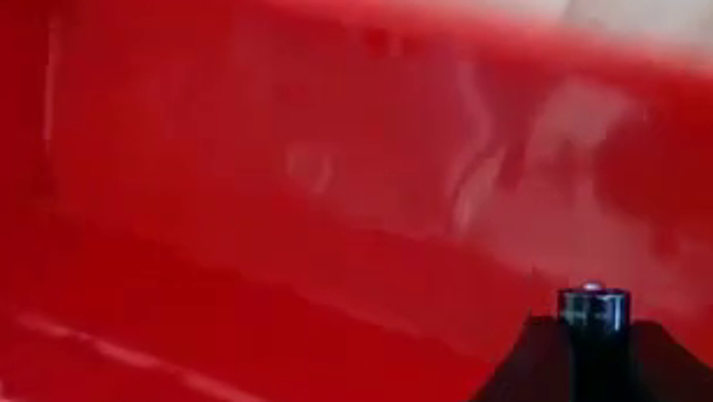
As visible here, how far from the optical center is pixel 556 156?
18.0 cm

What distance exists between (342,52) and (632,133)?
0.252 ft

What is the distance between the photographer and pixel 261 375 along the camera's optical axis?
0.197m

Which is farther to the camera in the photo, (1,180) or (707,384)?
(1,180)

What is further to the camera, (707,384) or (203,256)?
(203,256)

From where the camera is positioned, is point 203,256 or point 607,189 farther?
point 203,256

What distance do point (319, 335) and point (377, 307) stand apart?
0.056ft

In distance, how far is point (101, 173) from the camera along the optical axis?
0.239 meters

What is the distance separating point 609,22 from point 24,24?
159mm

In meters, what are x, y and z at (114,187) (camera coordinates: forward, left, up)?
(0.238, 0.069, 0.004)

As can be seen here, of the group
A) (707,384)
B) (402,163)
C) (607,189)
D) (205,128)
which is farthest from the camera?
(205,128)

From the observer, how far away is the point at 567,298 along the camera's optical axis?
95 mm

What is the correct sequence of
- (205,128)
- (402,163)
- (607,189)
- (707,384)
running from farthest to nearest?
(205,128) → (402,163) → (607,189) → (707,384)

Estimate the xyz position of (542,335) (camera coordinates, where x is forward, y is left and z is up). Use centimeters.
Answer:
(9.7, -2.5, -1.8)

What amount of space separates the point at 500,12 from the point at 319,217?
0.073 m

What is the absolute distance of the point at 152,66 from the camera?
0.224 metres

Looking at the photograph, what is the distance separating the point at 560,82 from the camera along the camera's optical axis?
0.577ft

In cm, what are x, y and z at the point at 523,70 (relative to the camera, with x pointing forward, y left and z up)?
(17.9, -4.1, 3.1)

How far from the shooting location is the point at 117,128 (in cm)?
23.3

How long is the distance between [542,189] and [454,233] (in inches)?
1.04

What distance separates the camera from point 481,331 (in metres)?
0.196

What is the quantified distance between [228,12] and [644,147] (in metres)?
0.114

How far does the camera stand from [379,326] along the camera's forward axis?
8.21 inches
